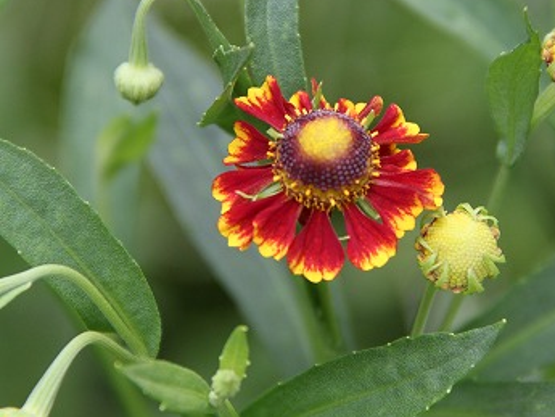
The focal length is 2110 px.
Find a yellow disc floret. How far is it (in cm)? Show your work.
Pixel: (460, 250)
Edges: (436, 285), (485, 210)
Size in pixels = sqrt((485 - 436)^2 + (285 - 210)^2) = 90 px
True size ≈ 1.5 cm
Depth = focal length * true size / size in pixels = 2110 * 1.5 / 90 = 35.2 cm
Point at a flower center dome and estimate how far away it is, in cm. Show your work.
Pixel: (324, 158)
Edges: (274, 166), (375, 148)
Size in pixels = sqrt((375 - 274)^2 + (166 - 148)^2) = 103 px
True size ≈ 1.8 cm
Depth = focal length * true size / size in pixels = 2110 * 1.8 / 103 = 36.9 cm
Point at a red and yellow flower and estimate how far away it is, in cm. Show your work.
Pixel: (322, 181)
Edges: (217, 176), (441, 194)
Size in pixels = sqrt((441 - 217)^2 + (194 - 176)^2) = 225 px
True size ≈ 3.9 cm
Depth = focal length * true size / size in pixels = 2110 * 3.9 / 225 = 36.6 cm
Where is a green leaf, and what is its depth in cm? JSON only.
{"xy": [359, 393], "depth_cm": 35.7}
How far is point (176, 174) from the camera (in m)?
0.465
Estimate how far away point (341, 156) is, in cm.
36.1
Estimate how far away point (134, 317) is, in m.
0.359
